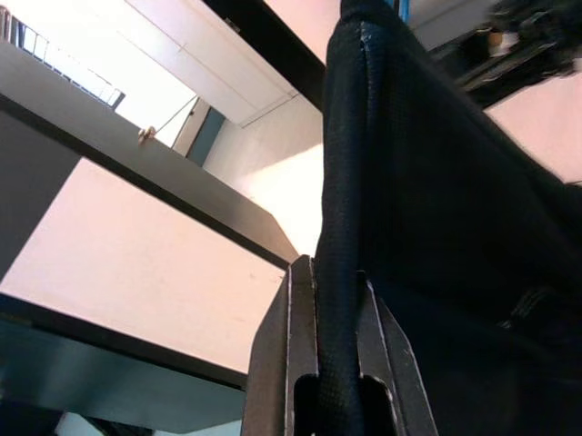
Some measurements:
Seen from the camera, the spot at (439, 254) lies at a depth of 0.117 meters.
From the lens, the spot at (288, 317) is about 0.073 meters away.
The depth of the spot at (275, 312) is 0.076 meters.
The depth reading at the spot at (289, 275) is 0.082 meters.
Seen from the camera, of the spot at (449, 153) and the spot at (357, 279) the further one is the spot at (449, 153).
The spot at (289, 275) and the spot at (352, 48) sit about 0.055 meters from each other.
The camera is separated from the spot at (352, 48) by 0.086 meters.
